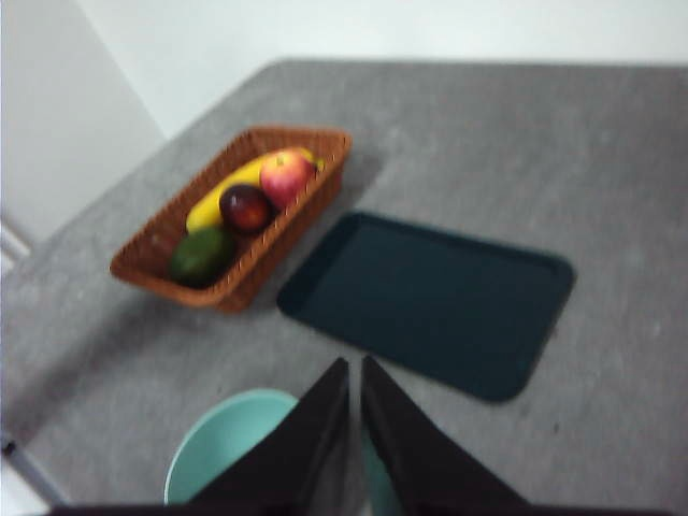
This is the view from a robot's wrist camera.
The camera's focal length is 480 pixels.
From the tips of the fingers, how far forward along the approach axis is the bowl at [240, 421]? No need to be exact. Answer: 22 cm
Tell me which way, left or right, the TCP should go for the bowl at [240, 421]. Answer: left
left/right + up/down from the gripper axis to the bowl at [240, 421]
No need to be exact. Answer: left 9 cm, then down 20 cm
